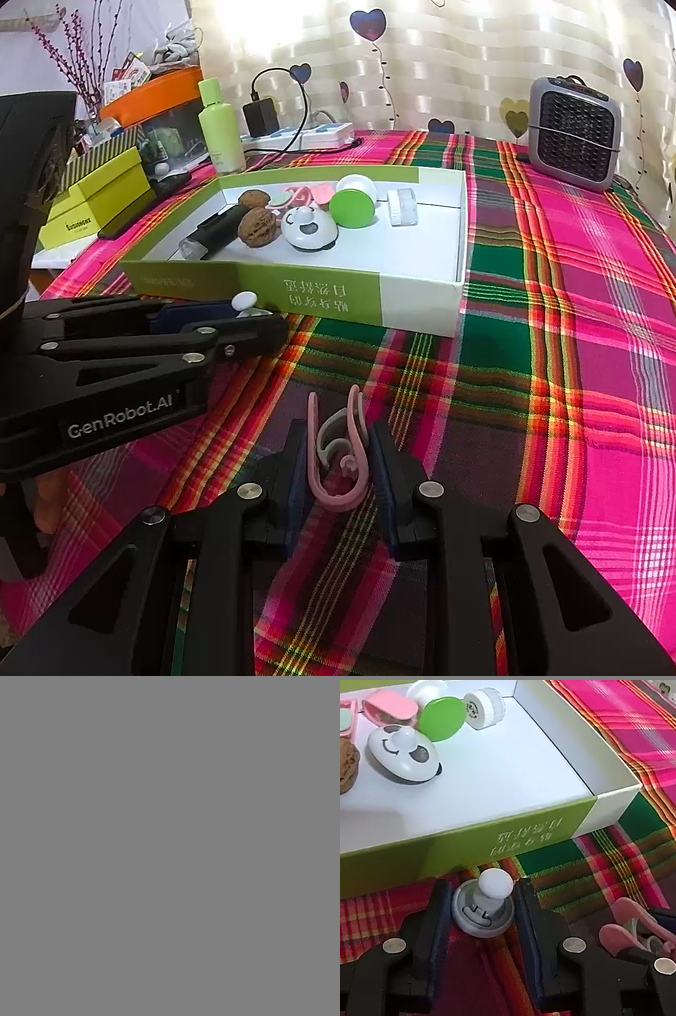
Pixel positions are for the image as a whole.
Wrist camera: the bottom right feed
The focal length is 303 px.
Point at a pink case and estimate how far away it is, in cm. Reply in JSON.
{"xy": [389, 708], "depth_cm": 17.6}
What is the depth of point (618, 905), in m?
0.13
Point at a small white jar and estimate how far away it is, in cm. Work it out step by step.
Pixel: (482, 708)
Endpoints: (478, 689), (490, 727)
Span in the image = sqrt((490 - 478)^2 + (727 - 689)^2) = 40 px
Real span ≈ 2.7 cm
Depth = focal length * real span / span in the image = 303 * 2.7 / 40 = 20.5 cm
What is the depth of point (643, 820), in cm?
17.9
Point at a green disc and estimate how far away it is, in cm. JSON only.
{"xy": [438, 719], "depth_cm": 18.1}
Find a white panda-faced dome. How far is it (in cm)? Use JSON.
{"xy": [405, 757], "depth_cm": 15.4}
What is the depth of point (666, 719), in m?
0.30
